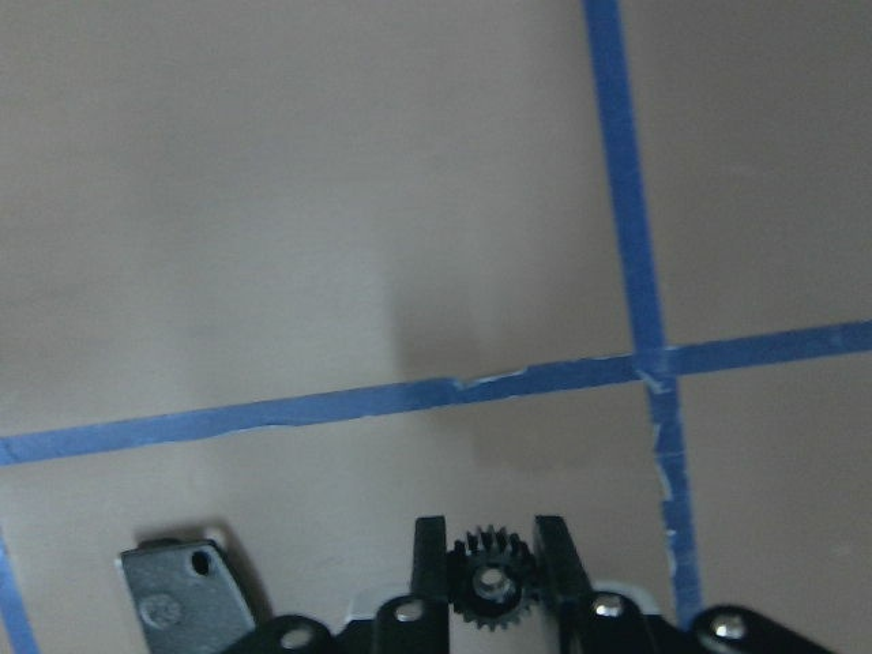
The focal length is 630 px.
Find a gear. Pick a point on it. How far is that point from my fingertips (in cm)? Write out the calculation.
Where the fingertips would meet: pixel (488, 556), depth ≈ 16.0 cm
Gear: pixel (492, 566), depth ≈ 13.5 cm
Forward = object depth - fingertip depth = 13.5 - 16.0 = -2.5 cm
Right of the fingertips ≈ -0.1 cm
Down from the fingertips ≈ -0.7 cm
Straight-line distance = √(forward² + right² + down²) = √((-2.5)² + (-0.1)² + (-0.7)²) = 2.6 cm
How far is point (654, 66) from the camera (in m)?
0.18
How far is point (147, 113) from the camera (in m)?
0.19
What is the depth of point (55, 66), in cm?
18.6
